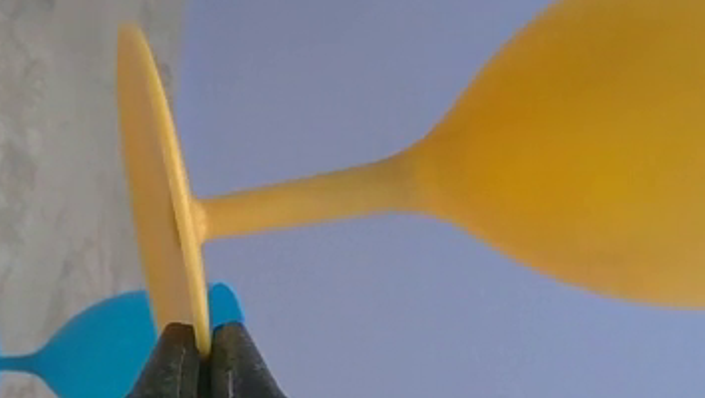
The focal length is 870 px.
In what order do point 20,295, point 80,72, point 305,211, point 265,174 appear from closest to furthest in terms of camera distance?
point 305,211
point 20,295
point 80,72
point 265,174

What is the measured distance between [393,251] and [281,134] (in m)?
0.159

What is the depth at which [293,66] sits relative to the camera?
844 mm

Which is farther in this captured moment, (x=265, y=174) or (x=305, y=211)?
(x=265, y=174)

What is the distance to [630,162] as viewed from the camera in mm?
161

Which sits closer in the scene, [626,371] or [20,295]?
[20,295]

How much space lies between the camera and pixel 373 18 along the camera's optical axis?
845 mm

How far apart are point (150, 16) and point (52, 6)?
175mm

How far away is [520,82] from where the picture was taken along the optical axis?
0.553 ft

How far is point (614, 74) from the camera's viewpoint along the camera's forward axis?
16.3 cm

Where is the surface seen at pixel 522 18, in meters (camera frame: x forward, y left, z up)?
(0.813, -0.146, 0.159)

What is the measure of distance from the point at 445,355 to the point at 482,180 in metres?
0.565

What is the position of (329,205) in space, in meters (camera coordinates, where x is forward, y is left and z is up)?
(0.168, 0.005, -0.001)

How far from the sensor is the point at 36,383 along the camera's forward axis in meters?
0.552

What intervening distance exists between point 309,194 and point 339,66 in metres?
0.677

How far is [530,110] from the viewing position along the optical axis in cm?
16.5

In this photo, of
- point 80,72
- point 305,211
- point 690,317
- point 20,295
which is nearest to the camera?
point 305,211

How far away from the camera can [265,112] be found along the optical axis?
831mm

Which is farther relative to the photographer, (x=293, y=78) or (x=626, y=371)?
(x=293, y=78)

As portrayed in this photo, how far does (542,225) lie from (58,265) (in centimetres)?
48.9

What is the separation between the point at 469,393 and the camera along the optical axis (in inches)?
27.61

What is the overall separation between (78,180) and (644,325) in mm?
444

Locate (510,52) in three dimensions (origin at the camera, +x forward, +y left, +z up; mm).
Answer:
(177, -30, 28)
